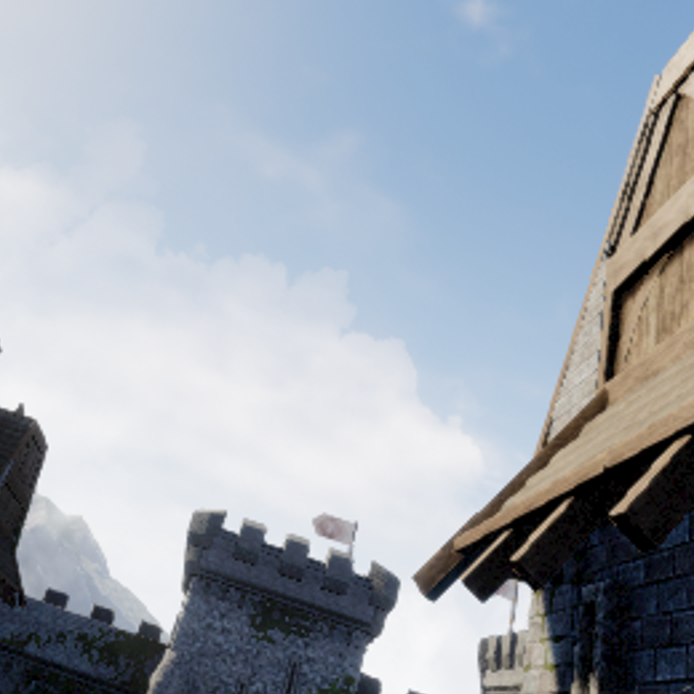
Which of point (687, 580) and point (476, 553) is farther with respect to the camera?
point (476, 553)

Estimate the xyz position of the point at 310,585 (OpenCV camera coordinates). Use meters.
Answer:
(-2.23, 12.28, 49.77)

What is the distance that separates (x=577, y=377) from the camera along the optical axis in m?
7.93

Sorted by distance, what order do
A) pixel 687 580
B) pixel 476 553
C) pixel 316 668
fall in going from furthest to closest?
pixel 316 668
pixel 476 553
pixel 687 580

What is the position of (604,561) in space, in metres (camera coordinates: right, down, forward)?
(1.78, 1.42, 6.63)

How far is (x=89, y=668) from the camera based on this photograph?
4913 cm

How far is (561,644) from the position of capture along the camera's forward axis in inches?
271

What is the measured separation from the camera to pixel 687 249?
21.7ft

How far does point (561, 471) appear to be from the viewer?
6150 millimetres

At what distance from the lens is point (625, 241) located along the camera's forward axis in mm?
7756

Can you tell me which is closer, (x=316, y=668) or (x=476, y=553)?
(x=476, y=553)

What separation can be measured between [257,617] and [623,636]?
149 ft

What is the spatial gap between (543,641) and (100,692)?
4697cm

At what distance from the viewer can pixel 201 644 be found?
48.2m

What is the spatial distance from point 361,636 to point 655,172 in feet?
149

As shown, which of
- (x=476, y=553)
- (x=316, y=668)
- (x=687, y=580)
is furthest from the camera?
(x=316, y=668)

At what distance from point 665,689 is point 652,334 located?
8.24ft

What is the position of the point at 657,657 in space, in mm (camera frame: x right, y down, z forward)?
(1774, 1716, 5611)

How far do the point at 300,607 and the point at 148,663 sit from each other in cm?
887

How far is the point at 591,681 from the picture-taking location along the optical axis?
610 centimetres

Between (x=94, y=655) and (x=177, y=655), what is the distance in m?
5.21

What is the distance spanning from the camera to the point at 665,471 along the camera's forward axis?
4028 mm
